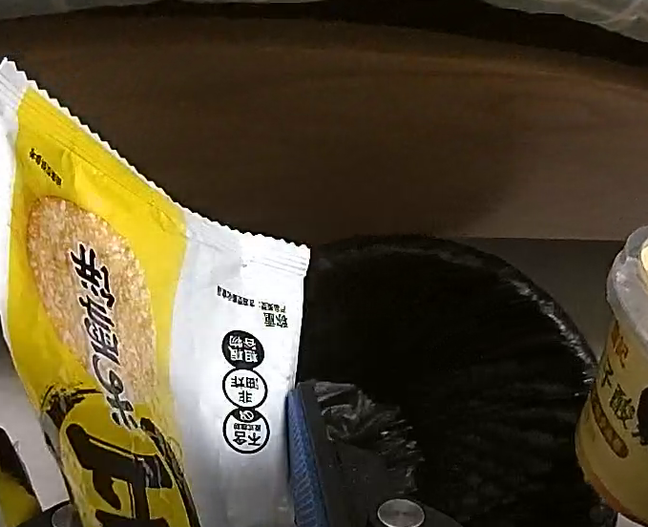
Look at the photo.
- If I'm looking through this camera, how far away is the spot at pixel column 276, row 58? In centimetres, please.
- 17.2 cm
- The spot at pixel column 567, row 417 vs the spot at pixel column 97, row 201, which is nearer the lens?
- the spot at pixel column 97, row 201
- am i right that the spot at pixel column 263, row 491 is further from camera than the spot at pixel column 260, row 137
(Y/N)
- N
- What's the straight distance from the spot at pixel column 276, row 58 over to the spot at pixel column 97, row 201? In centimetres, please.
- 9.0 cm
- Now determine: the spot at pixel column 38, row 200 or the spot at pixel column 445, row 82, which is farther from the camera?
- the spot at pixel column 445, row 82
